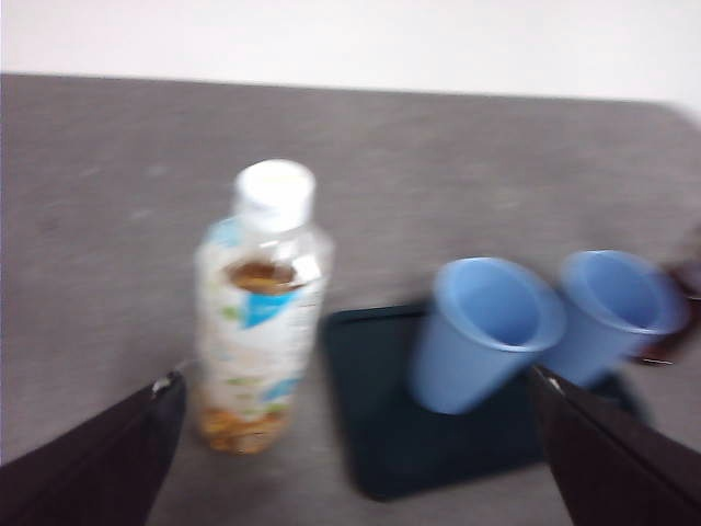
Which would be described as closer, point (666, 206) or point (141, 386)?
point (141, 386)

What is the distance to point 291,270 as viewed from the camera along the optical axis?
0.220 metres

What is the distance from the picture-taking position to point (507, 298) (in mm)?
380

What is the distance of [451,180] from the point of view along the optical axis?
2.143 feet

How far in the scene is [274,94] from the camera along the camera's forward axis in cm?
70.9

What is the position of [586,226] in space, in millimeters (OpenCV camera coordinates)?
(293, -49, 644)

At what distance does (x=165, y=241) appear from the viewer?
18.58 inches

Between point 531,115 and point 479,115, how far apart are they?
4.10 inches

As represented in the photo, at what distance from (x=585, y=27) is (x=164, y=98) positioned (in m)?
0.657

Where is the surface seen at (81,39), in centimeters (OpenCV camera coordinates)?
(-33.7, -27.3, 60.8)

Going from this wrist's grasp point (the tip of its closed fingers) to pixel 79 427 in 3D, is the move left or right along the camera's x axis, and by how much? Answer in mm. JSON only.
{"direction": "left", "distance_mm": 53}

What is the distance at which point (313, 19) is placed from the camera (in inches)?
26.34

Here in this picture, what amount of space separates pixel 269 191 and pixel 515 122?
2.279ft

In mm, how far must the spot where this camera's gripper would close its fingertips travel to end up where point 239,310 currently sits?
116

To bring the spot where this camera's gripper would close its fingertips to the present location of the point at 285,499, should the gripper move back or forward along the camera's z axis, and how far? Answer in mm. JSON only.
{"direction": "forward", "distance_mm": 210}

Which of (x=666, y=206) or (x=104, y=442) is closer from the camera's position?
(x=104, y=442)

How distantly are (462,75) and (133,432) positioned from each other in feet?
2.668

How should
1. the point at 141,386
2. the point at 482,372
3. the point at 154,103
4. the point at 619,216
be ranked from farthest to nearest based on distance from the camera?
the point at 619,216 → the point at 154,103 → the point at 141,386 → the point at 482,372

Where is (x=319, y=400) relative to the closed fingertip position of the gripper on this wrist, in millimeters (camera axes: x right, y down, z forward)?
(-32, 77, 266)

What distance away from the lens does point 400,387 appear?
16.11 inches

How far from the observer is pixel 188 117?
625 mm

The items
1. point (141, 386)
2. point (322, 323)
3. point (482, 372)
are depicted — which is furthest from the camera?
point (322, 323)

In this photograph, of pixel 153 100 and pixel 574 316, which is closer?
pixel 574 316

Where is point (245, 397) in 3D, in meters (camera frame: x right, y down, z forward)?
(-0.062, 0.073, 0.273)

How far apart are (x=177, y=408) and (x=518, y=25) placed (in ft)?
2.679

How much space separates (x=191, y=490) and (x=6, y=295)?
22.1 cm

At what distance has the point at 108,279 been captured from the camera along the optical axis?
42.7 centimetres
